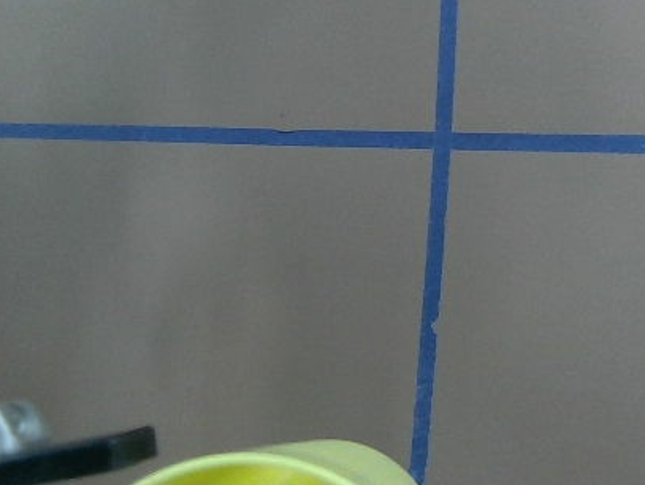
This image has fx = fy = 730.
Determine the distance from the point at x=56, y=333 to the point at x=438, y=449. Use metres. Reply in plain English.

My estimate is 0.249 m.

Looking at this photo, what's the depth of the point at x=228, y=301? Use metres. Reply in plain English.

Roughly 0.443 m.

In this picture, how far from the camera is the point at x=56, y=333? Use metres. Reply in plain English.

The camera is 0.479 m from the point at x=56, y=333.

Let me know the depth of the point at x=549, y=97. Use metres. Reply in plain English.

0.390 m from the camera.

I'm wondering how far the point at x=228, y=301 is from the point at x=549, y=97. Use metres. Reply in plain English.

Just about 0.220 m.

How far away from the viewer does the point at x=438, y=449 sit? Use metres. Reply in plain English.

0.399 m, roughly.

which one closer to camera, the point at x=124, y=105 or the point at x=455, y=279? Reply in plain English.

The point at x=455, y=279.

